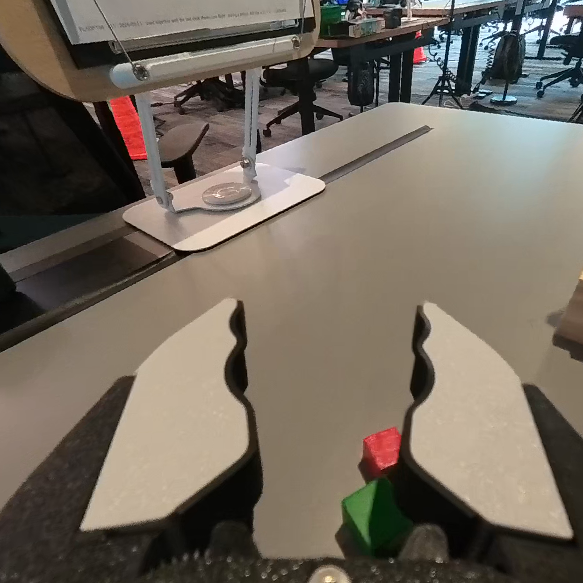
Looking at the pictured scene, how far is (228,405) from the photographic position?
0.269 feet

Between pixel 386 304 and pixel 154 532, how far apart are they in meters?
0.277

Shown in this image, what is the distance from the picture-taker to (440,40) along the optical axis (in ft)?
16.991

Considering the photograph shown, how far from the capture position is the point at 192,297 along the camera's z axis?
355 mm

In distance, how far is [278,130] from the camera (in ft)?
11.574

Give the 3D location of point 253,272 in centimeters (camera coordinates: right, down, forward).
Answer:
(-3.4, -1.6, 37.8)

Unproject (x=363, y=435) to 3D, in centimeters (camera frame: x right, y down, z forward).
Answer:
(4.5, 8.8, 21.7)

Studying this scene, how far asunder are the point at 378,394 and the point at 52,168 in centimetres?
80.3

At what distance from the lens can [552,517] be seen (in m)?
0.054

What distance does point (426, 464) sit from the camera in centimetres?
6.5

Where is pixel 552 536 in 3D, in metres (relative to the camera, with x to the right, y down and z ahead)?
(0.042, 0.039, 0.051)

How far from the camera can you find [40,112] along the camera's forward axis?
2.330 ft

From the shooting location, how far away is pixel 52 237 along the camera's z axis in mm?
486

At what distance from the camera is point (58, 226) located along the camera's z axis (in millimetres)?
904
